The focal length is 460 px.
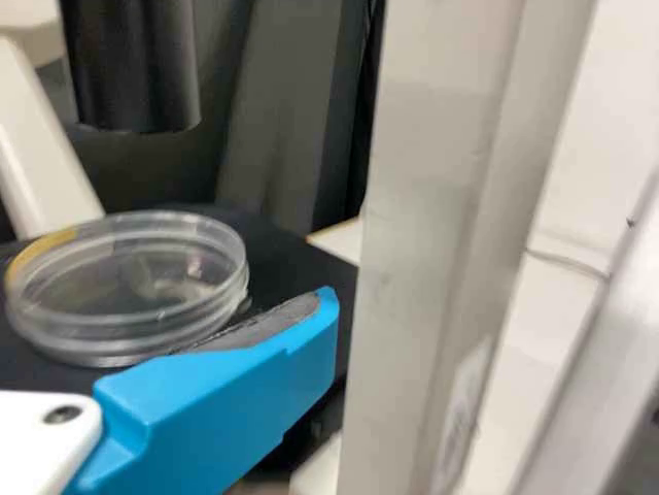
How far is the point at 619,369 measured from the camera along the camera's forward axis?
4.70 inches

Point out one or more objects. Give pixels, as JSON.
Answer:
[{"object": "clear round petri dish", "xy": [135, 277]}]

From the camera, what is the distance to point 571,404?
124mm
